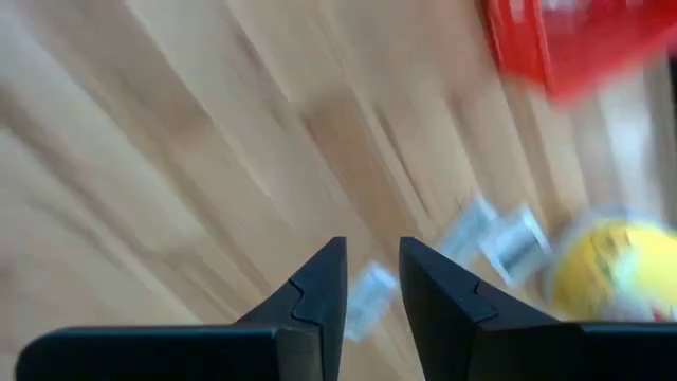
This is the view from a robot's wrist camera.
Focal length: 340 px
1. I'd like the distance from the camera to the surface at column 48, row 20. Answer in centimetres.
17.5
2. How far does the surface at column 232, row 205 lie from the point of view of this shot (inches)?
9.3
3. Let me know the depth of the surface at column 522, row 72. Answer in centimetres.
24.7
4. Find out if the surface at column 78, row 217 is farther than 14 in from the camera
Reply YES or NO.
NO
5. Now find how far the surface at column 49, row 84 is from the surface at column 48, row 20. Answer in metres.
0.032
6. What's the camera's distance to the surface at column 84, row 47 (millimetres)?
183
